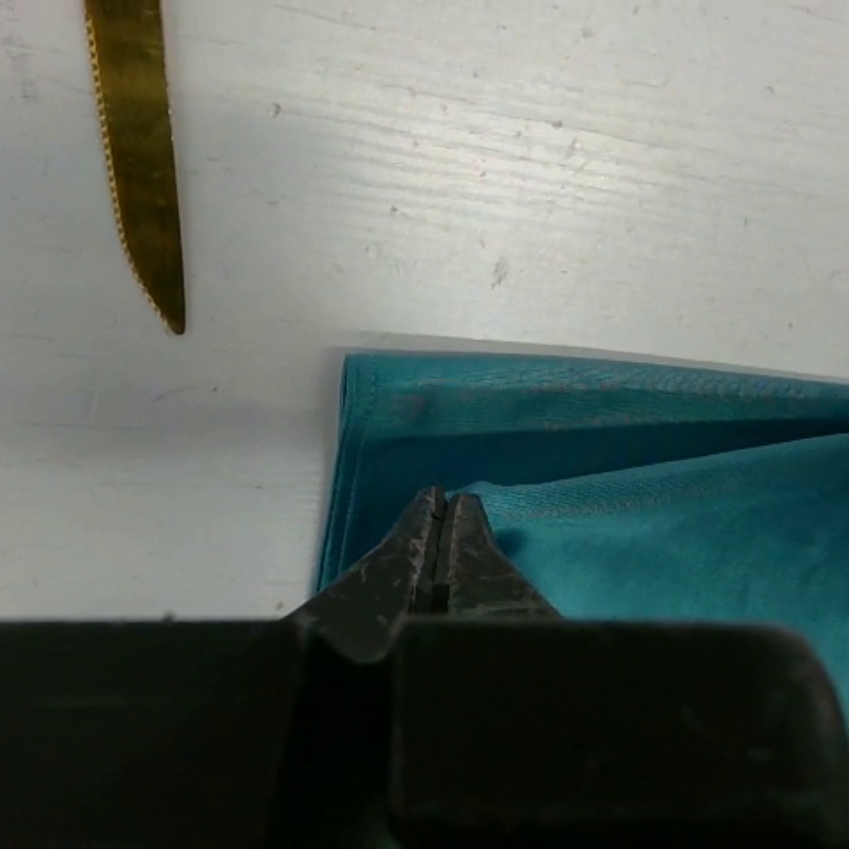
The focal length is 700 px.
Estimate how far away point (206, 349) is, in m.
0.181
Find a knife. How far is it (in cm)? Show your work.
Position in the image: (140, 160)
Edges: (106, 169), (173, 163)
Apparent span = √((173 − 106)² + (169 − 163)²) = 67 px
True span ≈ 1.5 cm
Depth = focal length × true span / apparent span = 700 × 1.5 / 67 = 15.7 cm
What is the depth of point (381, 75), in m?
0.170
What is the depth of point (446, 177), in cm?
18.1
